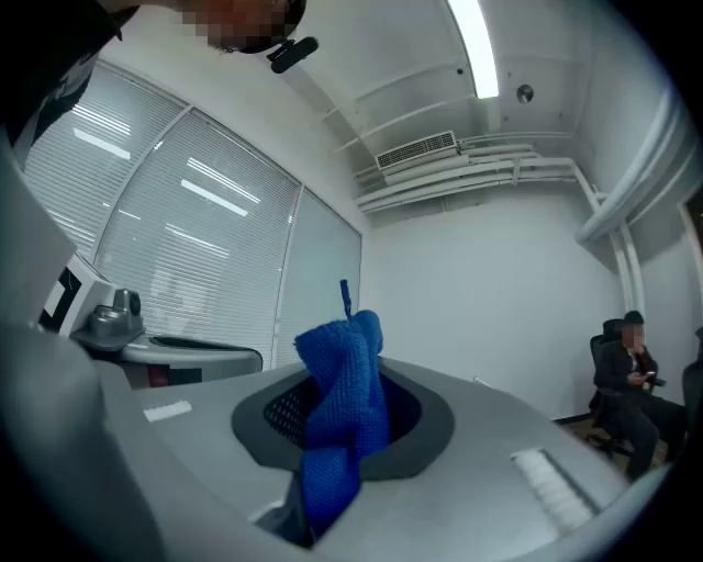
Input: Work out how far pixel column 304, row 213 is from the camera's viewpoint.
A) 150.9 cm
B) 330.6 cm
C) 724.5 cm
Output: A
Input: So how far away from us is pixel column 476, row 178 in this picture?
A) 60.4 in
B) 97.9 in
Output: A
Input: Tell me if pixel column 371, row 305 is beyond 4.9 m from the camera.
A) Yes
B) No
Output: B
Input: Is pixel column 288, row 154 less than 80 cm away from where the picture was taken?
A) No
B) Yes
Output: A
